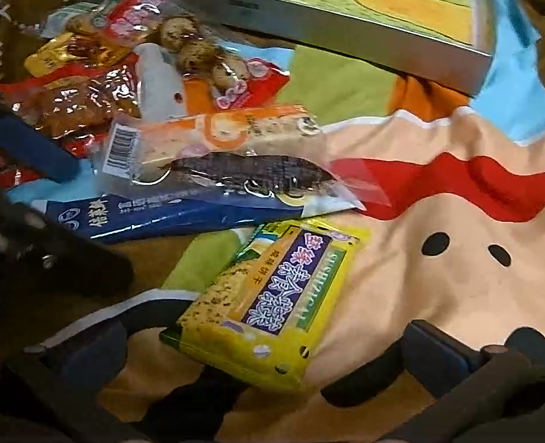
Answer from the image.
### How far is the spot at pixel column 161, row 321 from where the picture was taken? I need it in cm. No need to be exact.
about 18cm

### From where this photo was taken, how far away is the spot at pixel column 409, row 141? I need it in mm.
about 282mm

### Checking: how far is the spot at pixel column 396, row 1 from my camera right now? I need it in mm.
about 362mm

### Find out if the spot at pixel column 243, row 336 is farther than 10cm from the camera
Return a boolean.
true

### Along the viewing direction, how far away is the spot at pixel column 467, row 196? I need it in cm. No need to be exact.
about 24cm

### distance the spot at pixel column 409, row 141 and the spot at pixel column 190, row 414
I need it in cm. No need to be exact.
about 22cm

